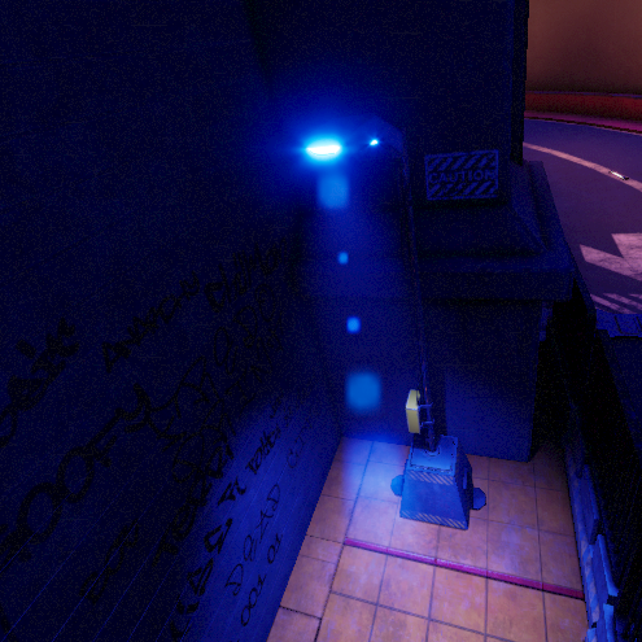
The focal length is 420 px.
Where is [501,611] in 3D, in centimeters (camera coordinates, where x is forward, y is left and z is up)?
(557, -236, -373)

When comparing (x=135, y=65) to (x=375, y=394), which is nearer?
(x=135, y=65)

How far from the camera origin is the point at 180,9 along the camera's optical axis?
148 inches

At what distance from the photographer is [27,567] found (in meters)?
2.96

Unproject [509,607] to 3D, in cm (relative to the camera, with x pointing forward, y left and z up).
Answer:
(558, -247, -369)

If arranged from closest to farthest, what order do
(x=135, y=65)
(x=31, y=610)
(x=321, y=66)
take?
(x=31, y=610)
(x=135, y=65)
(x=321, y=66)

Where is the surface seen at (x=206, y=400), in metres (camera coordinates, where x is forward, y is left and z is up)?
(4.50, 1.17, -0.80)

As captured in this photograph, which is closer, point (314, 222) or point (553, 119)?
point (314, 222)

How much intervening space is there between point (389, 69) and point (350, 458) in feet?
21.1

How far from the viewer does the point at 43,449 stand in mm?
2977

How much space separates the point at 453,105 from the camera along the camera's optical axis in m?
4.61

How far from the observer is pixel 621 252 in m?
11.9

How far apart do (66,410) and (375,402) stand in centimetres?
526

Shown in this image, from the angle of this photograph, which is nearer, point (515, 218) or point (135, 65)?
point (135, 65)

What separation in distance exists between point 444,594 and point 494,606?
2.12 ft

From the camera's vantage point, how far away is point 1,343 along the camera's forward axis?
2.68 m

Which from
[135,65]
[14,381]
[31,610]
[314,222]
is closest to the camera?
[14,381]

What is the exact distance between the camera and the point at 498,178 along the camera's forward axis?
4.92m

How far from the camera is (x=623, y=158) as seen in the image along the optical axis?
59.3 ft

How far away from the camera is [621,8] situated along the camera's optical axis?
21.3 m

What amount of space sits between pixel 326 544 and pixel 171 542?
3331 mm

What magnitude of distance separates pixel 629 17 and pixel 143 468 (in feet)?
104

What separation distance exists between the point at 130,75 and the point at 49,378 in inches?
95.2
